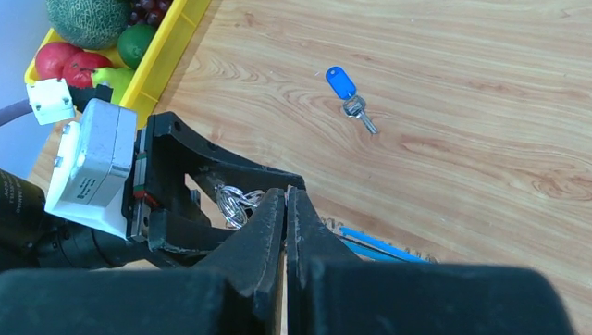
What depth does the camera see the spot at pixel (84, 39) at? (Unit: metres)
0.561 m.

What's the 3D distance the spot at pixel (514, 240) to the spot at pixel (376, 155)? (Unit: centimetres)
15.1 cm.

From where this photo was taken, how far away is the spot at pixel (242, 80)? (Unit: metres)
0.526 m.

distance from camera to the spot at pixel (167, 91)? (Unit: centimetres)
57.1 cm.

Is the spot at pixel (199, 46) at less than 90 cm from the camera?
Yes.

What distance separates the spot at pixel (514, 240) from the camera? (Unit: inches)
14.4 in.

